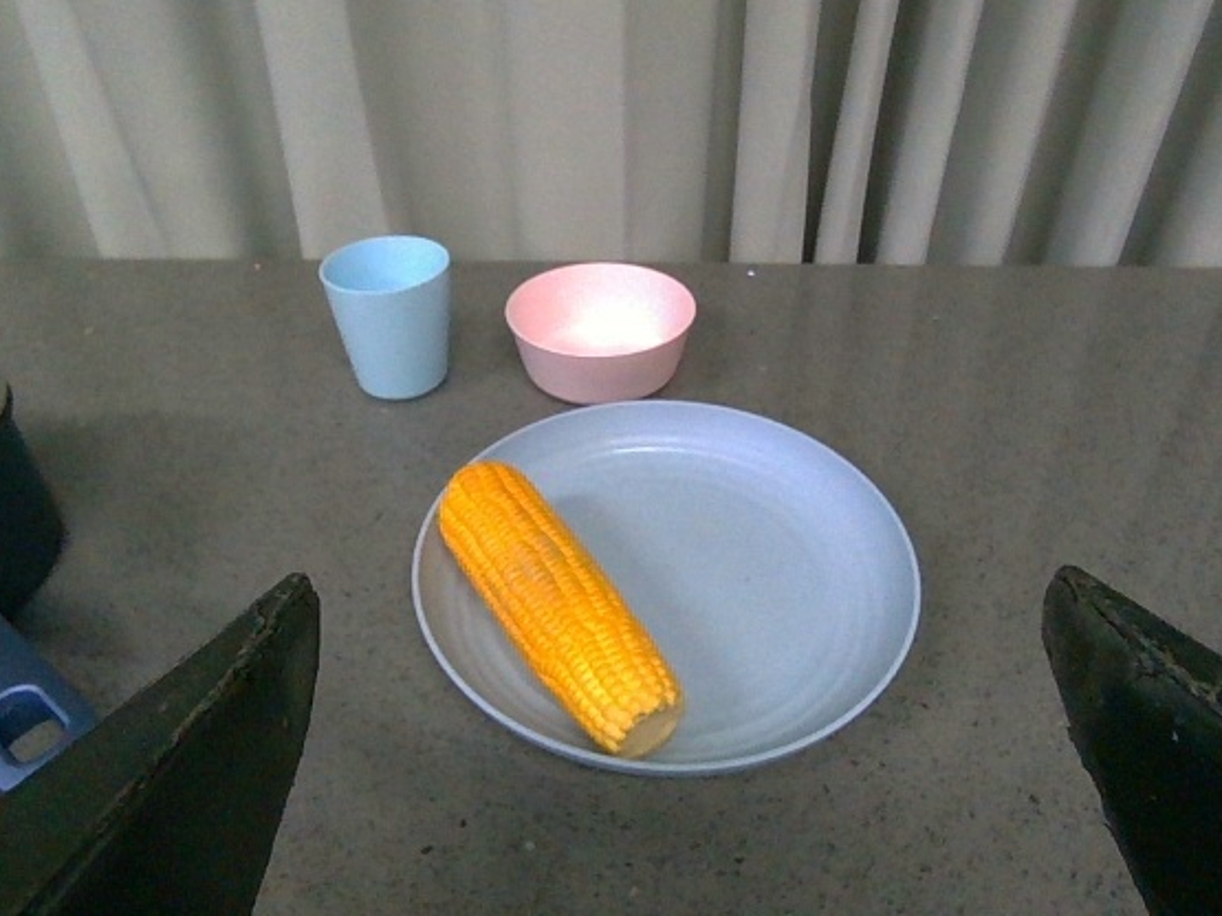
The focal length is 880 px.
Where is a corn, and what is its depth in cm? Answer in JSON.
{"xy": [569, 619], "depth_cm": 33.9}
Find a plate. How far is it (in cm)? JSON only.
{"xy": [765, 562], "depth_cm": 42.5}
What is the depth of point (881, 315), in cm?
64.3
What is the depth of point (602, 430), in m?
0.486
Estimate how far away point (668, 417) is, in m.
0.489
